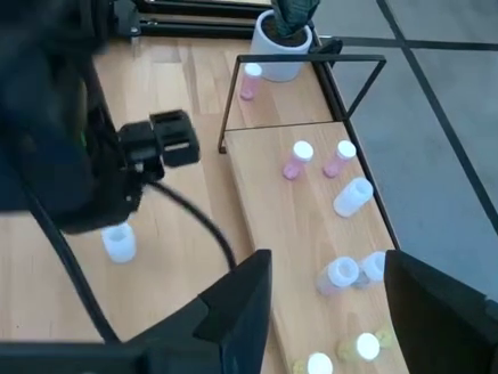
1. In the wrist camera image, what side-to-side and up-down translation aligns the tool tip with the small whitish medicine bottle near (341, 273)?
Right by 0.049 m, then down by 0.166 m
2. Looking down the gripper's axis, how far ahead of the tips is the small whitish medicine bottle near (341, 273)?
0.265 m
